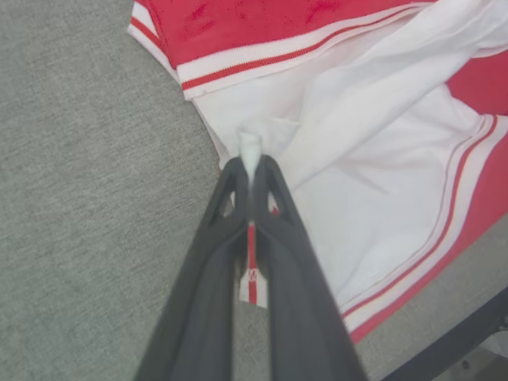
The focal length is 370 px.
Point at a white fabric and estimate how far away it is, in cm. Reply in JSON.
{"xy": [367, 130], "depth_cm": 17.8}
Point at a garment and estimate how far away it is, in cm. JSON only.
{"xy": [427, 55], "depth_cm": 19.1}
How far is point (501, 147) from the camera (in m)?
0.204
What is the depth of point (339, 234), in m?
0.177
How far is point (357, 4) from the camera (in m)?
0.207
